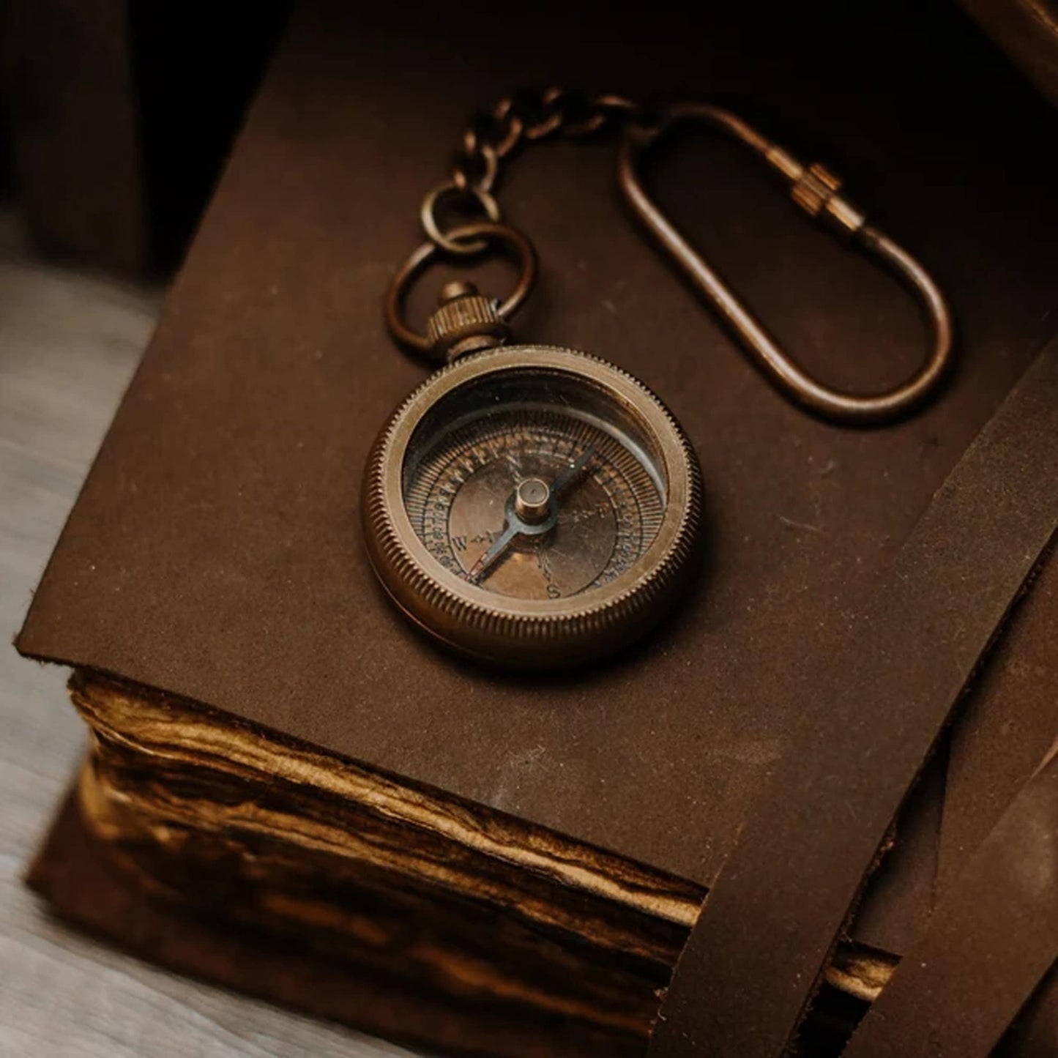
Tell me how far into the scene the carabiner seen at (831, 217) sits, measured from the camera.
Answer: Maybe 29 centimeters.
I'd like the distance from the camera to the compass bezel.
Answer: Roughly 26 centimeters from the viewpoint.
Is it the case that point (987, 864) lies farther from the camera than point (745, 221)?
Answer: no
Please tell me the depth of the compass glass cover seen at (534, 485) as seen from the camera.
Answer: Around 27 centimeters.
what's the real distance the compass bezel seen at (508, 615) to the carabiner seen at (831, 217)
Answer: They're about 6 centimeters apart.
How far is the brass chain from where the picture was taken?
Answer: 30 centimeters from the camera.
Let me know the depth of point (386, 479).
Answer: About 27 centimeters from the camera.
